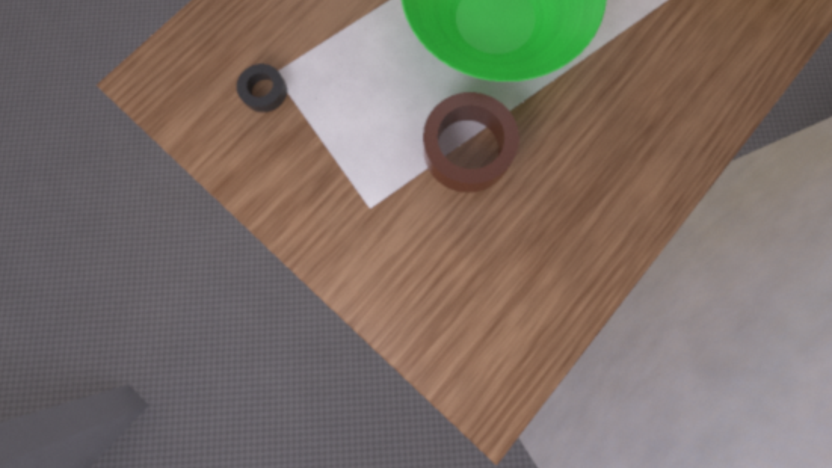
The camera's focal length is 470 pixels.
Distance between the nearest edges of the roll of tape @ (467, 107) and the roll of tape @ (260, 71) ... 18.3 cm
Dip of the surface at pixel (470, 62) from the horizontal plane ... 43°
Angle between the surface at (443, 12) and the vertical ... 48°
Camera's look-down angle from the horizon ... 83°
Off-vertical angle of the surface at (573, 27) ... 47°
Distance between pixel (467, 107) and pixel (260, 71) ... 25.9 cm
